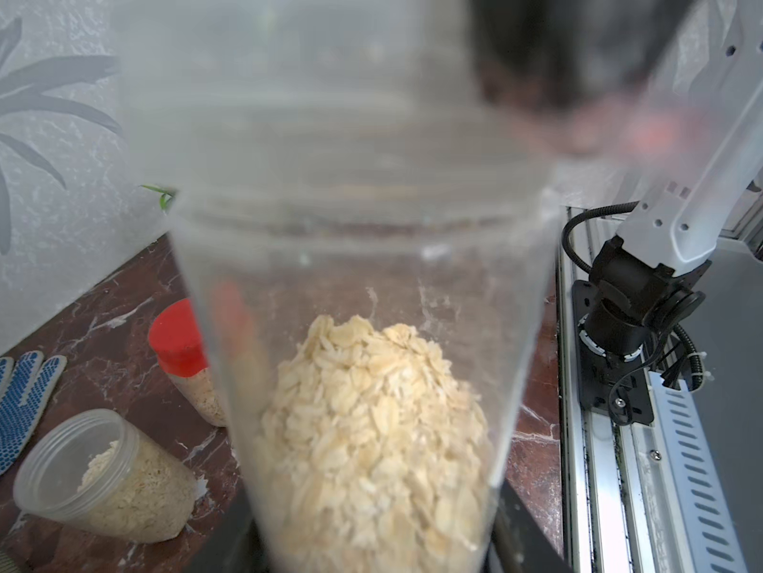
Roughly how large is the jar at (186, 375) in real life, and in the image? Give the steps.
True size ≈ 10.3 cm
Edges: (165, 309), (198, 412)
Size in pixels = sqrt((198 - 165)^2 + (412 - 309)^2) = 108 px
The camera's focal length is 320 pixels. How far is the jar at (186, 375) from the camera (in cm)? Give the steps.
Depth = focal length * true size / size in pixels = 320 * 10.3 / 108 = 30.5 cm
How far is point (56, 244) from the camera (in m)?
0.499
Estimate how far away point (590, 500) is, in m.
0.311
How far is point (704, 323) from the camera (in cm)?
44.1
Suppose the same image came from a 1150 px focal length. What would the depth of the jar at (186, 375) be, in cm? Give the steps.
Depth = focal length * true size / size in pixels = 1150 * 10.3 / 108 = 109.7 cm
